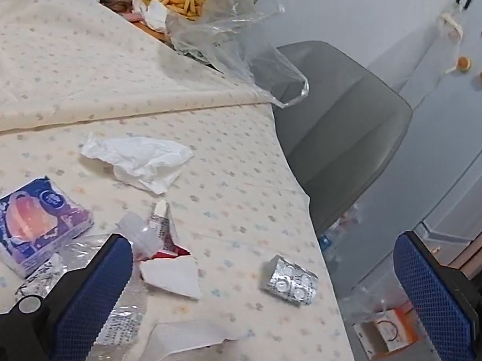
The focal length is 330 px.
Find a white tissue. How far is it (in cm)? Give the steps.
Position in the image: (144, 162)
Edges: (125, 182), (142, 136)
Size in the image = sqrt((142 - 125)**2 + (182 - 136)**2) = 49 px
Real size ~ 4.3 cm
Depth = focal length * real size / size in the image = 330 * 4.3 / 49 = 29.0 cm
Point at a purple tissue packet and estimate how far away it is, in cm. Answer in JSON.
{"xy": [31, 222], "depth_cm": 17.2}
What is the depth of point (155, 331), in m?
0.180
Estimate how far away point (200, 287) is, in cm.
23.1
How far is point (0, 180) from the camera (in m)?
0.193
